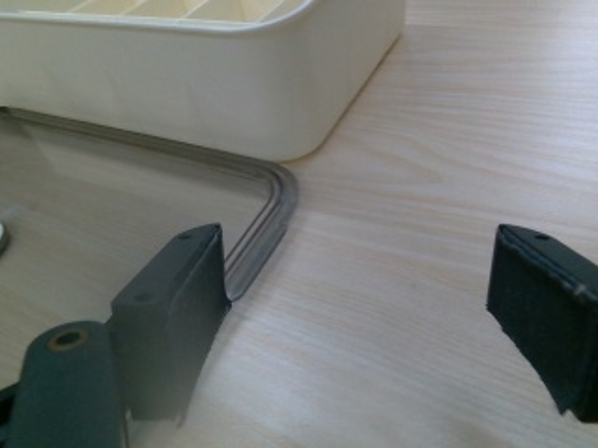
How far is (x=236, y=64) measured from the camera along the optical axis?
6.94 inches

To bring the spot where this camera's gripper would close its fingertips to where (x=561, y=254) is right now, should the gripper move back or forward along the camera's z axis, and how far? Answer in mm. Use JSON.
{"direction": "back", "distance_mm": 34}

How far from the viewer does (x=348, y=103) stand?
0.788ft

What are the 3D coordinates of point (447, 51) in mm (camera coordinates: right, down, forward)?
(102, -119, 272)

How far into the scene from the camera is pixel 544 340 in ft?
0.253

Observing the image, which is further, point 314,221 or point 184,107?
point 184,107

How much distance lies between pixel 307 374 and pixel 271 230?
0.071 meters

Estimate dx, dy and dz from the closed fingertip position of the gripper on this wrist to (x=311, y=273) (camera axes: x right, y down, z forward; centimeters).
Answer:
(-1.0, 1.2, 5.9)

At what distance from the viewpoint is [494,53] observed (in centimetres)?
26.1

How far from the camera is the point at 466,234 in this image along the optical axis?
169 mm

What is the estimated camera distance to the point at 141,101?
0.230 metres

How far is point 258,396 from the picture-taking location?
0.459 ft

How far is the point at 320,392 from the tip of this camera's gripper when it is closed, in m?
0.055

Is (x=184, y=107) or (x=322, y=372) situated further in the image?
(x=184, y=107)

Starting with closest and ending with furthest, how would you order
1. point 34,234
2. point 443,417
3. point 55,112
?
point 443,417
point 34,234
point 55,112

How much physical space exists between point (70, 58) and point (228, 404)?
205mm

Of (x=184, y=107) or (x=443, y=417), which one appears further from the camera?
(x=184, y=107)

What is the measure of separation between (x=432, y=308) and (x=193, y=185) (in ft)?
0.454

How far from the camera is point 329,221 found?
188mm

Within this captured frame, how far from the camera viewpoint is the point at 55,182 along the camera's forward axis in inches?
9.70

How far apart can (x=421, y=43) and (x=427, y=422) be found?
25.4cm

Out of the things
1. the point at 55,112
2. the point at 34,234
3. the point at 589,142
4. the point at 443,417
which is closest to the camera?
the point at 443,417

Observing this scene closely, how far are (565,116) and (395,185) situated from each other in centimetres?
10.2

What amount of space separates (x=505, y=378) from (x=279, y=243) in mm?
103

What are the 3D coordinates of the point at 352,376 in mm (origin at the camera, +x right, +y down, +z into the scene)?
(18, 52, 138)

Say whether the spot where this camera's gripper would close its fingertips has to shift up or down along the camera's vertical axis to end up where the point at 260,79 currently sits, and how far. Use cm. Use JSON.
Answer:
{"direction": "up", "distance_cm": 7.2}

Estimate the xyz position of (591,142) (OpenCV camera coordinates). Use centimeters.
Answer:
(14.4, -4.0, 19.1)
